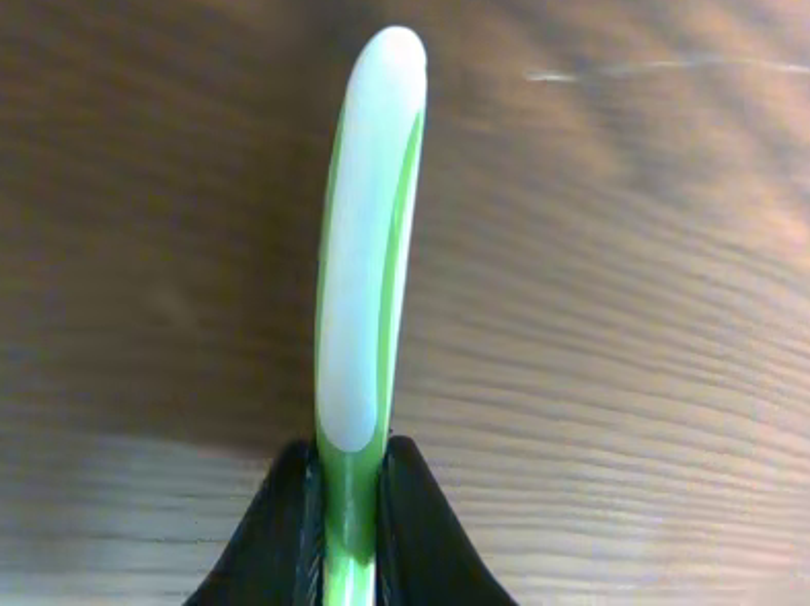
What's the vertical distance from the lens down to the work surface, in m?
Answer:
0.082m.
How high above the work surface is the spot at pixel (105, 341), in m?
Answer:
0.000m.
